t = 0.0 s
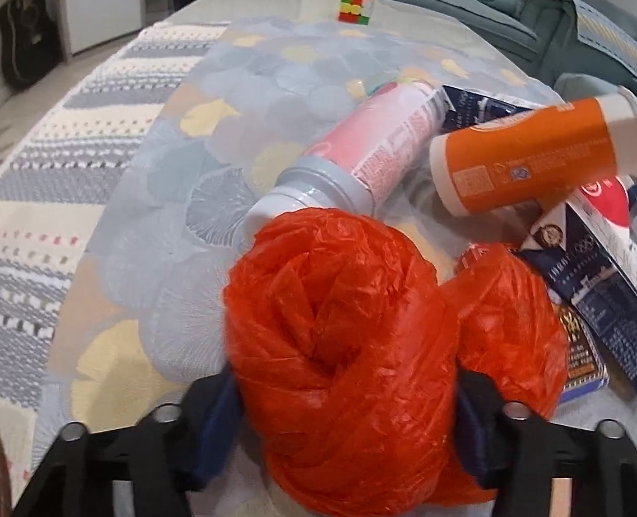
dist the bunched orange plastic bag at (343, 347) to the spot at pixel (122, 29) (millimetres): 2060
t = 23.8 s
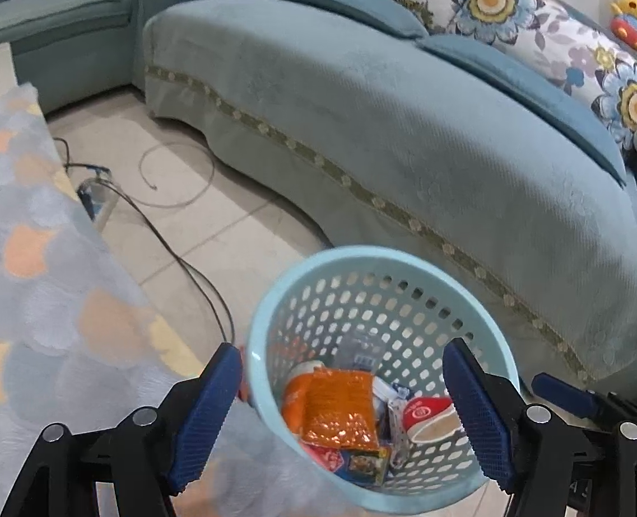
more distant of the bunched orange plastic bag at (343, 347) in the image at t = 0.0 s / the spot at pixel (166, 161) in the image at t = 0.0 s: spot at pixel (166, 161) in the image at t = 0.0 s
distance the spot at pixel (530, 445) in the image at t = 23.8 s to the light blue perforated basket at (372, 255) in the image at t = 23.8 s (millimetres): 304
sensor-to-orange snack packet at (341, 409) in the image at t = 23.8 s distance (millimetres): 367
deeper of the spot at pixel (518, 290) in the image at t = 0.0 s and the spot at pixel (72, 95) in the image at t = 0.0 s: spot at pixel (72, 95) in the image at t = 0.0 s
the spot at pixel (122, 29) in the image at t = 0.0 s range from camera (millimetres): 1324
